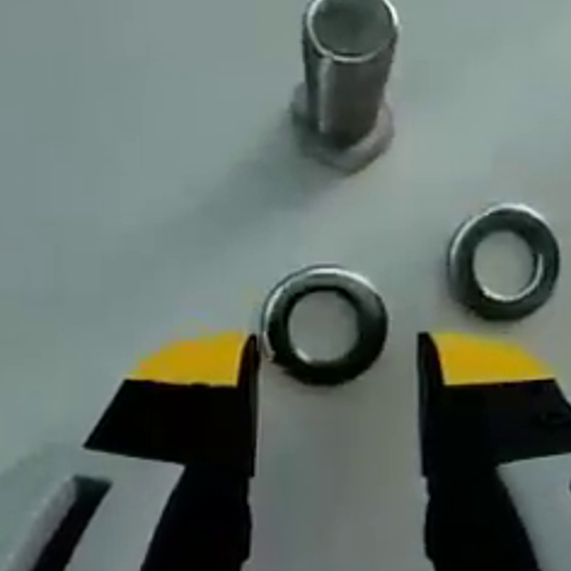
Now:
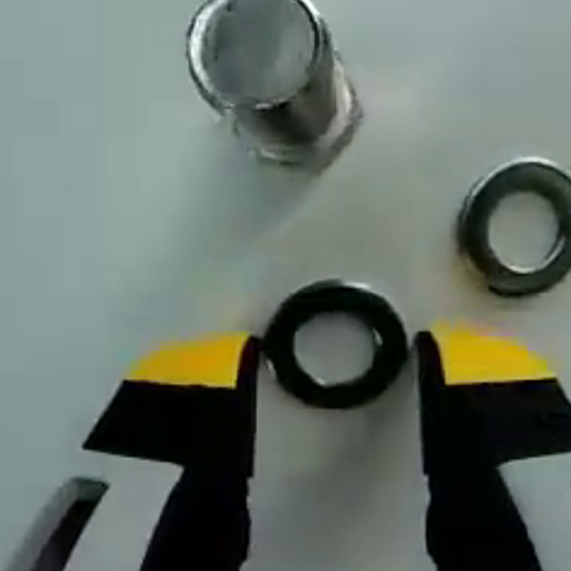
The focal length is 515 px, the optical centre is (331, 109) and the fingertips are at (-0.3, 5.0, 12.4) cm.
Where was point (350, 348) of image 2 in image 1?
[338, 331]
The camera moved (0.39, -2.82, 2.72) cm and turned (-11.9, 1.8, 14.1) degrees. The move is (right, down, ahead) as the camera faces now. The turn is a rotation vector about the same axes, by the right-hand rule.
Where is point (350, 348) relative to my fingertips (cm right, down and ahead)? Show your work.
Match in image 1: (338, 331)
Lens distortion: large, but it mostly cancels out here
Corrected for the turn = (338, 331) rotated by (11.9, -1.8, -14.1) degrees = (360, 208)
Disparity in y = 208 - 348 = -140 px
Pixels from centre = 208 - 109 = 99 px
Depth = (focal length × move down - pixels from centre × move ahead) / disparity = (515 × (-2.82) - 99 × 2.72) / (-140) = (-1452.3 - 269.28) / (-140) = -1721.58 / (-140) = 12.3 cm
Right of the camera ≈ 0.5 cm
Down from the camera ≈ 6.2 cm
Offset = (right, down, depth) - fingertips = (0.5, 6.2, 12.3) - (-0.3, 5.0, 12.4) = (0.8, 1.2, -0.1) cm
Between the fingers? maybe
